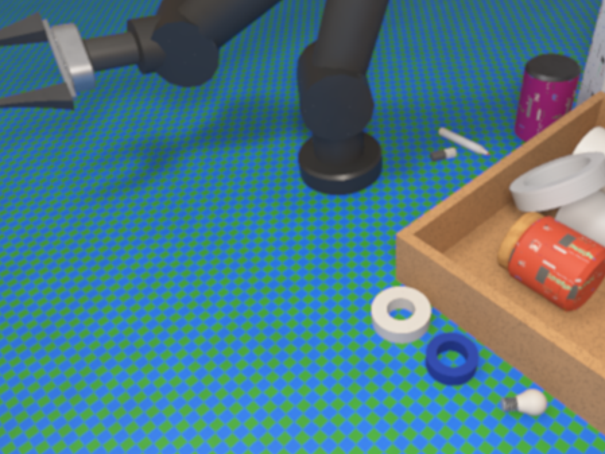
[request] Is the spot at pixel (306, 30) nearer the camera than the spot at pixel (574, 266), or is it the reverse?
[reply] The spot at pixel (574, 266).
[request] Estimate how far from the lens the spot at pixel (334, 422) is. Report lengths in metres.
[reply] 0.556 meters.
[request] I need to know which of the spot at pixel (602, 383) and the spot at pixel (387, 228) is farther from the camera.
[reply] The spot at pixel (387, 228).
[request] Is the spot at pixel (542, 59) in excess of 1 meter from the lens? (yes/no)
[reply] No.
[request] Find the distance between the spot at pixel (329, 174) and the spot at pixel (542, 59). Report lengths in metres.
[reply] 0.337 meters.
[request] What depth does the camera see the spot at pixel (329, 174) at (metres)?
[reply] 0.785 meters.
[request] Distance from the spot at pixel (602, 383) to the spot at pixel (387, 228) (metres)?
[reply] 0.335 meters.
